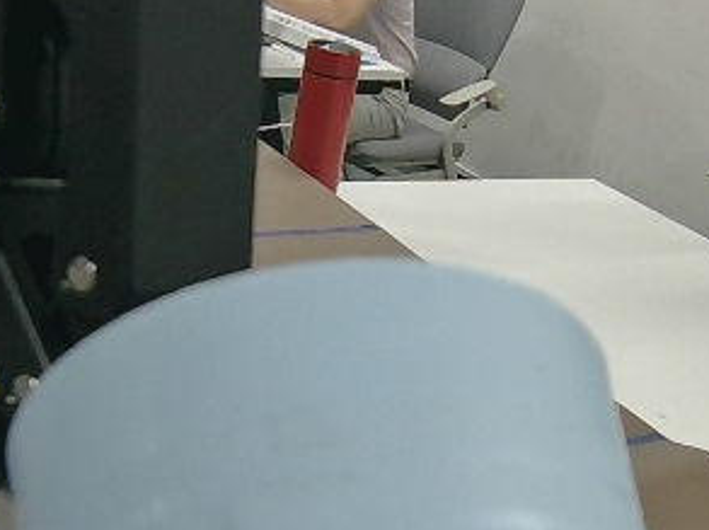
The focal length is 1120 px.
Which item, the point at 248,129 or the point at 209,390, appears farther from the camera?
the point at 248,129

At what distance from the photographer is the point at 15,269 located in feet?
0.559

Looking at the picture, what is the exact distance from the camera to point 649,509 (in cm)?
73.0

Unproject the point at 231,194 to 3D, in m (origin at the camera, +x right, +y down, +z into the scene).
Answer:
(-0.019, -0.010, 0.169)

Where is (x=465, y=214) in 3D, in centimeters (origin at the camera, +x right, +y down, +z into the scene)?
(15.3, -6.9, 154.2)

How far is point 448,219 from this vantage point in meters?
1.508

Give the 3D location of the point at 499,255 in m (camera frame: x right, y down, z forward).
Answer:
(0.183, -0.012, 1.415)

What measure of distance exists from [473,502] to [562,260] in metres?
1.348

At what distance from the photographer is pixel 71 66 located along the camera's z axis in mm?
162

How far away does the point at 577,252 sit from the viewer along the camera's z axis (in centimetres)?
147.8

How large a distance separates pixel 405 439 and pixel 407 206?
1407 millimetres

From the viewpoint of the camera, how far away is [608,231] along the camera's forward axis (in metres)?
1.588

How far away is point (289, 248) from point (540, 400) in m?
0.916

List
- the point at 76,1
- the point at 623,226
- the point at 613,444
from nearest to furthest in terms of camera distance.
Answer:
the point at 613,444, the point at 76,1, the point at 623,226

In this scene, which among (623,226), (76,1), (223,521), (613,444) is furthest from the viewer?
(623,226)

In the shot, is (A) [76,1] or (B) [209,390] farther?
(A) [76,1]

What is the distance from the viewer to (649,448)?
0.799 metres

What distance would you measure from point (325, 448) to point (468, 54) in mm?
3170

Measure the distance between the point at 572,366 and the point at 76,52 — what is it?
0.083 meters

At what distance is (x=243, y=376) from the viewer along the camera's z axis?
11.8cm

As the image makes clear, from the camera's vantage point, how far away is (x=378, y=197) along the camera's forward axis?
1.540 meters

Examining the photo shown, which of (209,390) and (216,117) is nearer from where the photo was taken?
(209,390)

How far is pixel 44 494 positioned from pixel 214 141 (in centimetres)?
6.1
